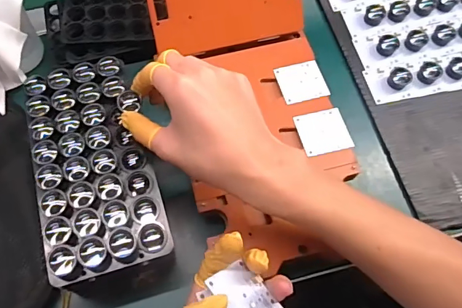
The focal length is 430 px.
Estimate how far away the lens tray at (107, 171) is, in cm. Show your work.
Opposite edges: (62, 66), (113, 272)
Physical size ≈ 18.5 cm
Size in the image = sqrt((113 - 62)^2 + (272 - 66)^2) = 212 px
Distance from the camera = focal length * physical size / size in the image = 430 * 18.5 / 212 = 37.5 cm
